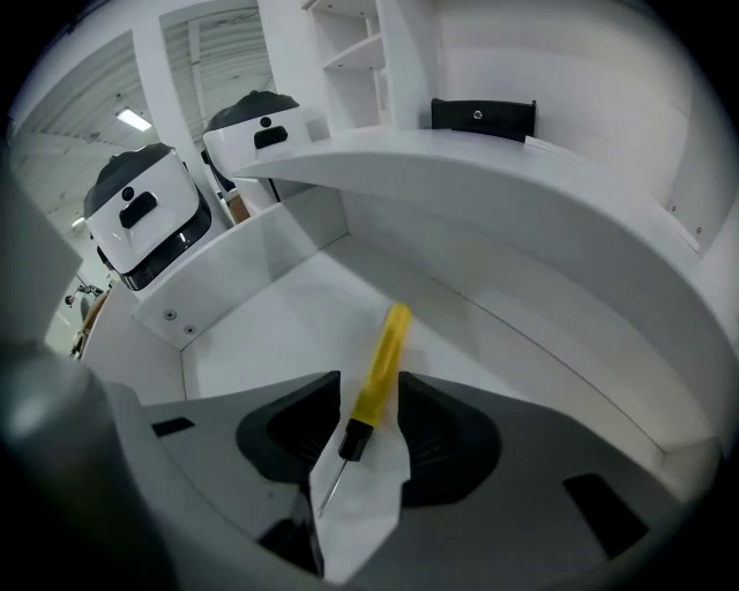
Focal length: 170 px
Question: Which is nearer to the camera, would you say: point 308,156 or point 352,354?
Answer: Point 308,156

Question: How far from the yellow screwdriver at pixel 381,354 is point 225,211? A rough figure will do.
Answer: Around 1.11m

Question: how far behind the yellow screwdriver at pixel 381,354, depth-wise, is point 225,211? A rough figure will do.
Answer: Around 0.61m

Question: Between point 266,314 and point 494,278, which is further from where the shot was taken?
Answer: Point 266,314

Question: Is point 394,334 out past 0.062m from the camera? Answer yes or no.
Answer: Yes

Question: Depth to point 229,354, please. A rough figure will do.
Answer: Around 0.14m

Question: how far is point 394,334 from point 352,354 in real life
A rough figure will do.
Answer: Around 0.04m

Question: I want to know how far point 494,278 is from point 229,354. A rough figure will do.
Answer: Around 0.25m

